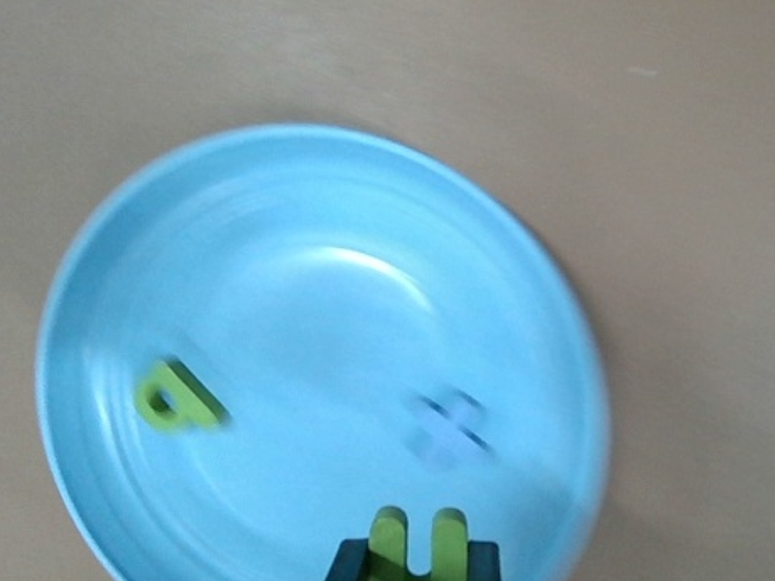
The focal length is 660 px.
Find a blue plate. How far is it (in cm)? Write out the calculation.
Location: (368, 340)
Edges: (39, 412), (591, 340)
Size in pixels = √((591 − 39)² + (412 − 340)²) = 557 px
Physical size ≈ 19.6 cm
Depth = focal length × physical size / size in pixels = 660 × 19.6 / 557 = 23.2 cm
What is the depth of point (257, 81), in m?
0.227
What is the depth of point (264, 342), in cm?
24.2
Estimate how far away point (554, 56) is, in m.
0.215
